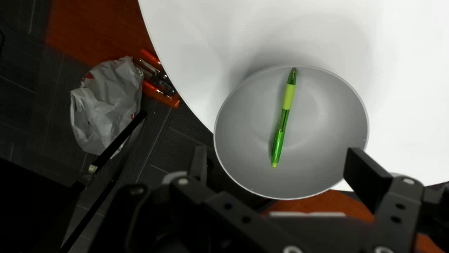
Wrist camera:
[request] Would you mind estimating how wide the white plastic bag is?
[reply] approx. 0.236 meters
[request] closest to cam between the white plastic bag and the green pen?
[reply] the green pen
[request] Depth of the grey bowl from the viewer?
[reply] approx. 0.335 meters
[request] how long the white plastic bag is?
[reply] approx. 0.343 meters
